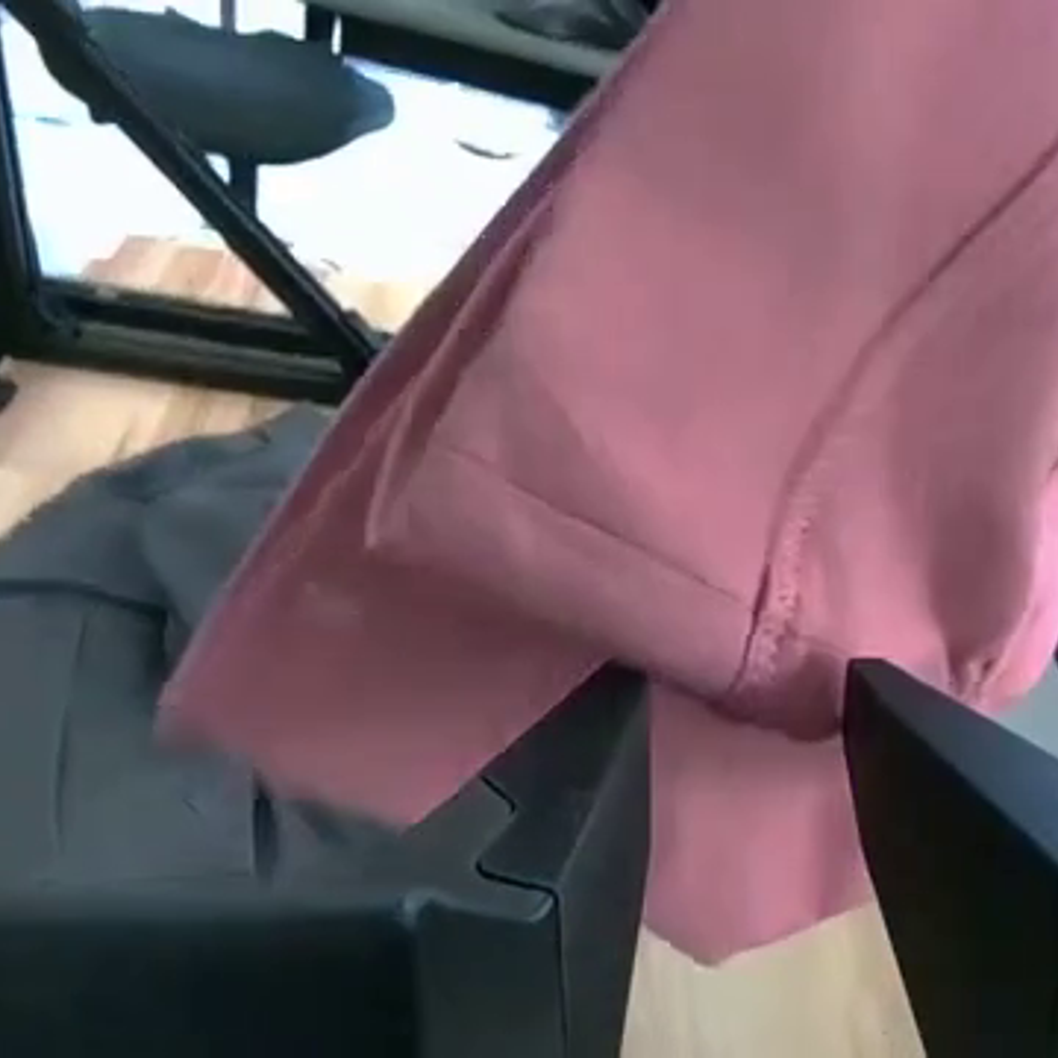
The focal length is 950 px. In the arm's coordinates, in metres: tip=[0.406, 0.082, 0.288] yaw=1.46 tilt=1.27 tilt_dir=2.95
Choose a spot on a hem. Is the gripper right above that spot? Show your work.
Hem: pixel (730, 653)
Going straight down, the gripper lands at: (755, 693)
Error right in the picture ≈ -0.005 m
Error up in the picture ≈ -0.001 m
Picture right, in the arm's axes = (cos(yaw), sin(yaw)) = (cos(1.46), sin(1.46)) = (0.111, 0.994)
Picture up, in the arm's axes = (-sin(yaw), cos(yaw)) = (-0.994, 0.111)
Move = error right × picture right + error up × picture up = -0.005 × (0.111, 0.994) + (-0.001) × (-0.994, 0.111) = (0.000, -0.005) m
Target = tip + move = (0.406, 0.082) + (0.000, -0.005) = (0.406, 0.077) m
Distance to move = √(0.000² + (-0.005)²) = 0.005 m
Lined up (within 0.02 m)? 0.005 < 0.02, so yes
